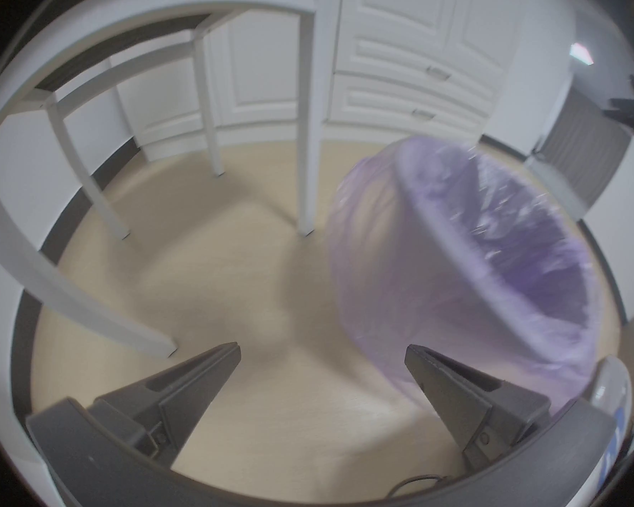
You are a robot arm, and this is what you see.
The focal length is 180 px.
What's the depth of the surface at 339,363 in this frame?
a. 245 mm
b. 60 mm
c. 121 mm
a
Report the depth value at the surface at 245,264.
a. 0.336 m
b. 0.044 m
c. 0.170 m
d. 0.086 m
a
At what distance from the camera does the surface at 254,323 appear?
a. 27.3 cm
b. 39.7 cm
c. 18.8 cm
a
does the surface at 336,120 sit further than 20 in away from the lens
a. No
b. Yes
b
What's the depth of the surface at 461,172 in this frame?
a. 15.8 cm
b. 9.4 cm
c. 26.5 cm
a
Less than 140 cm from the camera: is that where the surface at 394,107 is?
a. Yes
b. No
a
